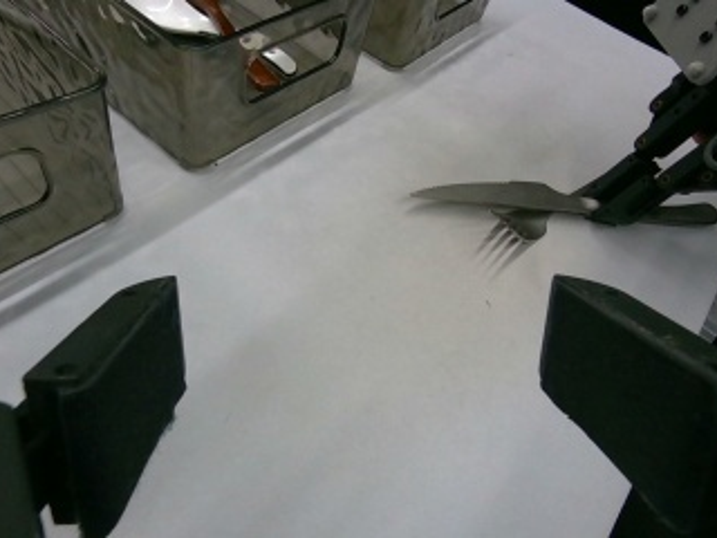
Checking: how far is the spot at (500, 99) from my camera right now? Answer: 15.2 inches
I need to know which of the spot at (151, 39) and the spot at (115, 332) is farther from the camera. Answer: The spot at (151, 39)
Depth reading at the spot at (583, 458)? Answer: 9.0 inches
